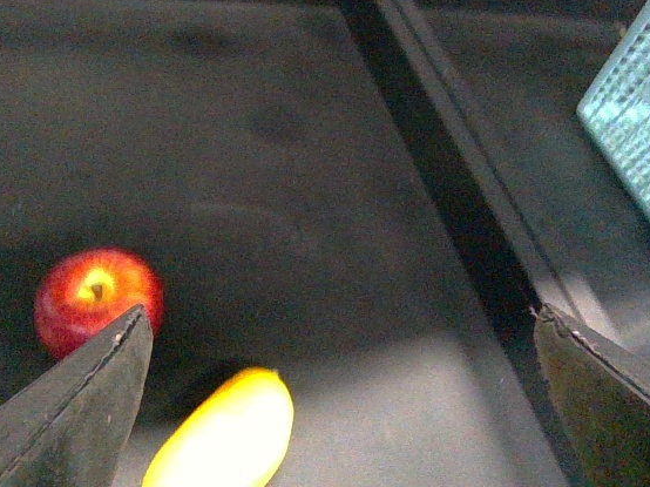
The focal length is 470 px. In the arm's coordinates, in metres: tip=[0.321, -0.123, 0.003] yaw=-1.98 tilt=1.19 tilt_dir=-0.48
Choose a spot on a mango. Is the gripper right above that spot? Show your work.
Mango: pixel (223, 434)
Spot straight below the gripper: (237, 471)
Offset right in the picture: about -0.010 m
Offset up in the picture: about 0.018 m
Picture right, in the arm's axes = (cos(yaw), sin(yaw)) = (cos(-1.98), sin(-1.98)) = (-0.398, -0.917)
Picture up, in the arm's axes = (-sin(yaw), cos(yaw)) = (0.917, -0.398)
Move = offset right * picture right + offset up * picture up = -0.010 * (-0.398, -0.917) + 0.018 * (0.917, -0.398) = (0.020, 0.002) m
Goal = tip + move = (0.321, -0.123) + (0.020, 0.002) = (0.341, -0.121) m
Distance to move = sqrt(0.020^2 + 0.002^2) = 0.02010 m
Lined up (within 0.02 m)? 0.02010 >= 0.02, so no
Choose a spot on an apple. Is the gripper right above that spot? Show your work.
Apple: pixel (97, 297)
Spot straight below the gripper: (237, 471)
Offset right in the picture: about -0.093 m
Offset up in the picture: about 0.085 m
Picture right, in the arm's axes = (cos(yaw), sin(yaw)) = (cos(-1.98), sin(-1.98)) = (-0.398, -0.917)
Picture up, in the arm's axes = (-sin(yaw), cos(yaw)) = (0.917, -0.398)
Move = offset right * picture right + offset up * picture up = -0.093 * (-0.398, -0.917) + 0.085 * (0.917, -0.398) = (0.115, 0.051) m
Goal = tip + move = (0.321, -0.123) + (0.115, 0.051) = (0.436, -0.072) m
Distance to move = sqrt(0.115^2 + 0.051^2) = 0.126 m
Lined up (within 0.02 m)? 0.126 >= 0.02, so no
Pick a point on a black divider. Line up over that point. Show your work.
Black divider: pixel (447, 183)
Spot straight below the gripper: (237, 471)
Offset right in the picture: about 0.186 m
Offset up in the picture: about 0.260 m
Picture right, in the arm's axes = (cos(yaw), sin(yaw)) = (cos(-1.98), sin(-1.98)) = (-0.398, -0.917)
Picture up, in the arm's axes = (-sin(yaw), cos(yaw)) = (0.917, -0.398)
Move = offset right * picture right + offset up * picture up = 0.186 * (-0.398, -0.917) + 0.260 * (0.917, -0.398) = (0.164, -0.274) m
Goal = tip + move = (0.321, -0.123) + (0.164, -0.274) = (0.485, -0.397) m
Distance to move = sqrt(0.164^2 + (-0.274)^2) = 0.319 m
Lined up before the move (within 0.02 m)? 0.319 >= 0.02, so no
